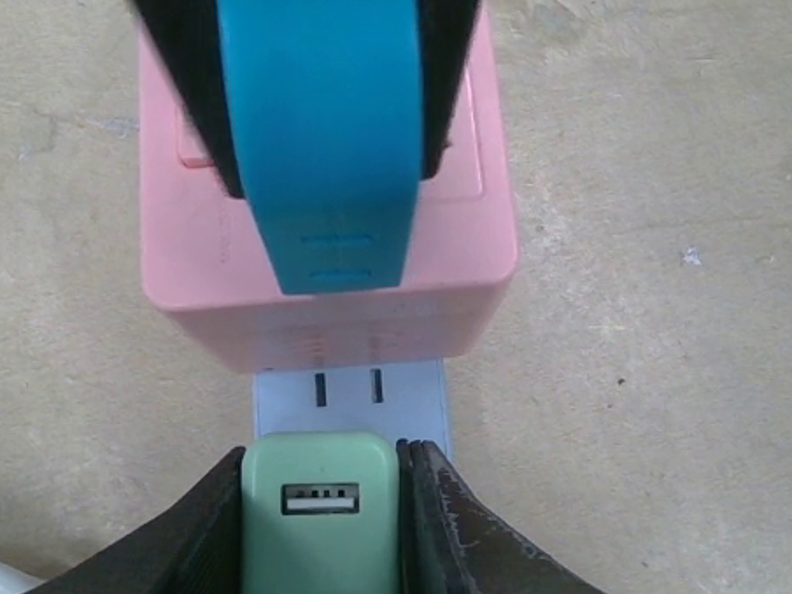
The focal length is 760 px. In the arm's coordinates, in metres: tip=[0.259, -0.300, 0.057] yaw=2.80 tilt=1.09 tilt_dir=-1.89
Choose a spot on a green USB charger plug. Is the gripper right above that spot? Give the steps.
Green USB charger plug: at (319, 591)
Where the gripper would land: (339, 457)
Error right in the image ≈ 0.000 m
Error up in the image ≈ -0.023 m
Image right, in the arm's axes = (cos(yaw), sin(yaw)) = (cos(2.80), sin(2.80)) = (-0.942, 0.335)
Image up, in the arm's axes = (-sin(yaw), cos(yaw)) = (-0.335, -0.942)
Move = error right * image right + error up * image up = 0.000 * (-0.942, 0.335) + (-0.023) * (-0.335, -0.942) = (0.008, 0.022) m
Target = tip + move = (0.259, -0.300) + (0.008, 0.022) = (0.267, -0.278) m
Length of the move = sqrt(0.008^2 + 0.022^2) = 0.023 m
Lined up (within 0.02 m)? 0.023 >= 0.02, so no
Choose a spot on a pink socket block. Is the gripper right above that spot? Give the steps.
Pink socket block: at (267, 332)
Where the gripper would land: (339, 457)
Error right in the image ≈ -0.010 m
Error up in the image ≈ 0.020 m
Image right, in the arm's axes = (cos(yaw), sin(yaw)) = (cos(2.80), sin(2.80)) = (-0.942, 0.335)
Image up, in the arm's axes = (-sin(yaw), cos(yaw)) = (-0.335, -0.942)
Move = error right * image right + error up * image up = -0.010 * (-0.942, 0.335) + 0.020 * (-0.335, -0.942) = (0.003, -0.022) m
Target = tip + move = (0.259, -0.300) + (0.003, -0.022) = (0.262, -0.322) m
Length of the move = sqrt(0.003^2 + (-0.022)^2) = 0.022 m
Lined up (within 0.02 m)? 0.022 >= 0.02, so no
